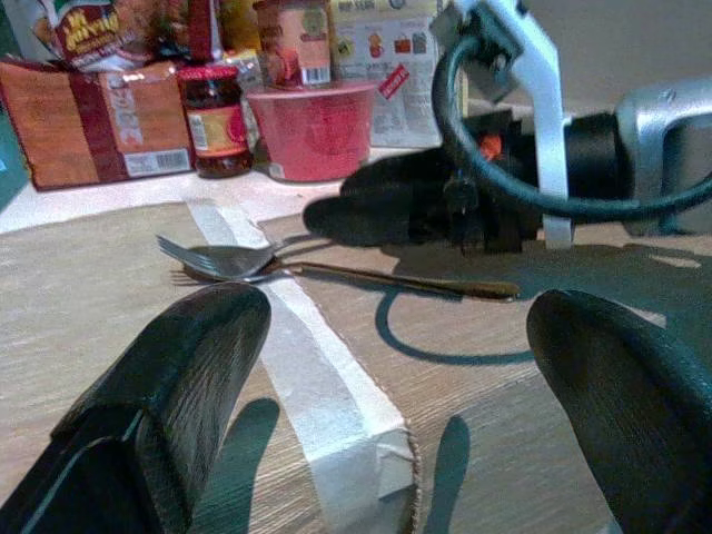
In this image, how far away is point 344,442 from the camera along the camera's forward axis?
0.15 meters

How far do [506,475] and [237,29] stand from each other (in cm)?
51.1

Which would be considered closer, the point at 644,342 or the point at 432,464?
the point at 644,342

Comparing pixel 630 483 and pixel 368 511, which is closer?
pixel 630 483

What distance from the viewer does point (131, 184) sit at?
0.47 metres

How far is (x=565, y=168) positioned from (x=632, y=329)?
0.11 meters

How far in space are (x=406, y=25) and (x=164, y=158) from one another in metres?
0.29

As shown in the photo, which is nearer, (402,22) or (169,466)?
(169,466)

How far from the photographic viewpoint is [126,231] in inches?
13.28

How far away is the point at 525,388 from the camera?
17.7 centimetres

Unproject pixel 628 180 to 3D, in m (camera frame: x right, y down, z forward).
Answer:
(0.098, -0.031, 0.164)

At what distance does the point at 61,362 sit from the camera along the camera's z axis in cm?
20.0

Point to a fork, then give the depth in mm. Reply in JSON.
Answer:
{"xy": [210, 258], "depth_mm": 264}

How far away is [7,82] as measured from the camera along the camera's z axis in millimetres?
411

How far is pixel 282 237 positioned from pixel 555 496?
22.5 cm

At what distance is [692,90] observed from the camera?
15.4 centimetres

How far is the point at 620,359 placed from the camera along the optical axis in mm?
73

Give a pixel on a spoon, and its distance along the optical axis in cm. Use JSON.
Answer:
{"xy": [368, 275], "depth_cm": 25.1}

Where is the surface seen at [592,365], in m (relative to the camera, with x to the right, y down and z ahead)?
(0.041, 0.018, 0.080)
